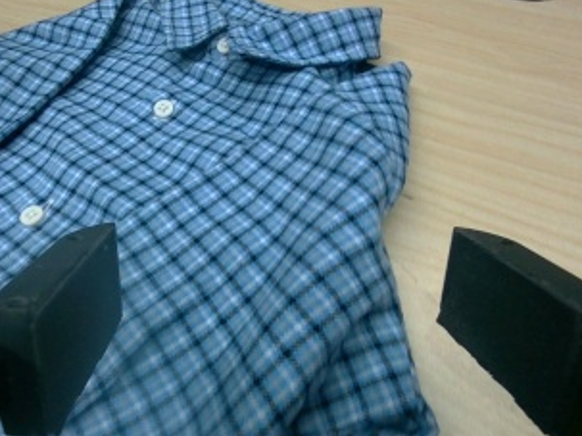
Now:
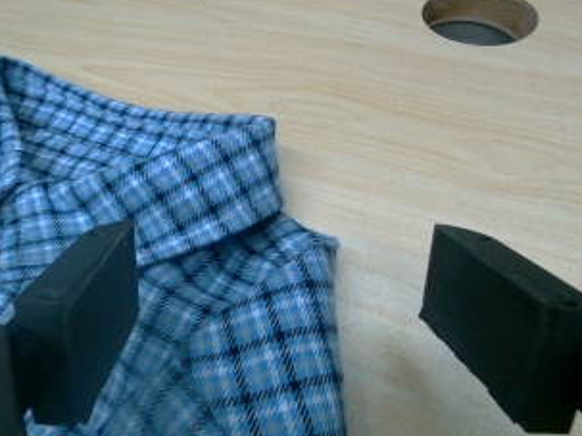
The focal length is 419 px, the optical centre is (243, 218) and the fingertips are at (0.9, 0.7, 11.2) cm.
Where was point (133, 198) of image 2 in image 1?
[299, 34]
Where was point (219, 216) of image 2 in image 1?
[346, 49]
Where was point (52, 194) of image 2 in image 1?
[249, 32]
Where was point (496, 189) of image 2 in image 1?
[516, 70]
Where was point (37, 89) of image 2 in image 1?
out of view
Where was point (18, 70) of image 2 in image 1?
out of view
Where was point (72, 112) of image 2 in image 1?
[244, 8]
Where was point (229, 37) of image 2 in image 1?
out of view
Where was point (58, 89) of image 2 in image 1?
out of view
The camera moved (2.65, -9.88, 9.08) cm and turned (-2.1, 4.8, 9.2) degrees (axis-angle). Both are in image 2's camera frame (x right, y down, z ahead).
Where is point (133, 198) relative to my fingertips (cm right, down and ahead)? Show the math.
Match in image 1: (299, 34)
Lens distortion: small
With the camera's turn undone = (299, 34) rotated by (2.1, -4.8, -9.2) degrees = (233, 12)
Disparity in y = 12 - 198 = -186 px
Pixels from centre = 12 - 218 = -206 px
Depth = (focal length × move down - pixels from centre × move ahead) / disparity = (419 × (-9.88) - (-206) × 9.08) / (-186) = (-4139.72 - (-1870.48)) / (-186) = -2269.24 / (-186) = 12.2 cm
Right of the camera = (x - centre x) × depth / focal length = (133 - 243) × 12.2 / 419 = -3.2 cm
Down from the camera = (y - centre y) × depth / focal length = (198 - 218) × 12.2 / 419 = -0.6 cm
Offset = (right, down, depth) - fingertips = (-3.2, -0.6, 12.2) - (0.9, 0.7, 11.2) = (-4.1, -1.3, 1.0) cm
Between the fingers? maybe
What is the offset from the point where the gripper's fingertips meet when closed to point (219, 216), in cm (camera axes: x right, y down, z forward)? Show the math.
Match in image 1: (346, 49)
Lens distortion: small
With the camera's turn undone = (346, 49) rotated by (2.1, -4.8, -9.2) degrees = (282, 22)
Disparity in y = 22 - 216 = -194 px
Pixels from centre = 22 - 218 = -196 px
Depth = (focal length × move down - pixels from centre × move ahead) / disparity = (419 × (-9.88) - (-196) × 9.08) / (-194) = (-4139.72 - (-1779.68)) / (-194) = -2360.04 / (-194) = 12.2 cm
Right of the camera = (x - centre x) × depth / focal length = (219 - 243) × 12.2 / 419 = -0.7 cm
Down from the camera = (y - centre y) × depth / focal length = (216 - 218) × 12.2 / 419 = -0.1 cm
Offset = (right, down, depth) - fingertips = (-0.7, -0.1, 12.2) - (0.9, 0.7, 11.2) = (-1.6, -0.8, 1.0) cm
Between the fingers? maybe
